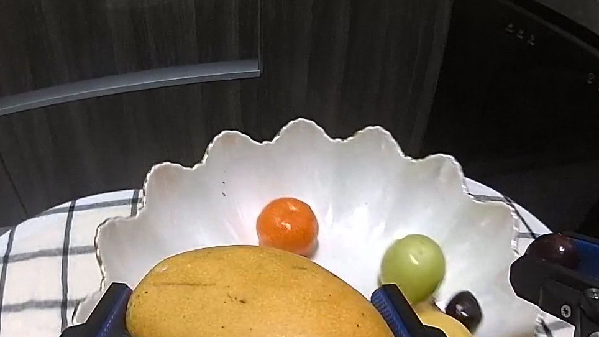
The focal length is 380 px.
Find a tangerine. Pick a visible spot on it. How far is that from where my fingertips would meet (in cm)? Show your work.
Where the fingertips would meet: pixel (252, 289), depth ≈ 13.1 cm
Tangerine: pixel (288, 224), depth ≈ 26.8 cm
Ahead = object depth - fingertip depth = 26.8 - 13.1 = 13.7 cm
Right of the fingertips ≈ 2.5 cm
Down from the fingertips ≈ -1.0 cm
Distance = √(ahead² + right² + down²) = √(13.7² + 2.5² + (-1.0)²) = 14.0 cm
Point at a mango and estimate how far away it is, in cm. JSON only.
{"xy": [261, 335], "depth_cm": 8.2}
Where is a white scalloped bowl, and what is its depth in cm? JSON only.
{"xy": [196, 194], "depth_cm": 28.9}
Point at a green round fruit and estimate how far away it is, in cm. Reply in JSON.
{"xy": [412, 267], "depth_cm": 23.1}
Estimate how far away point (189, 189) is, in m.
0.284
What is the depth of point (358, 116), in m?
0.852
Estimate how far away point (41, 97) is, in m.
0.671
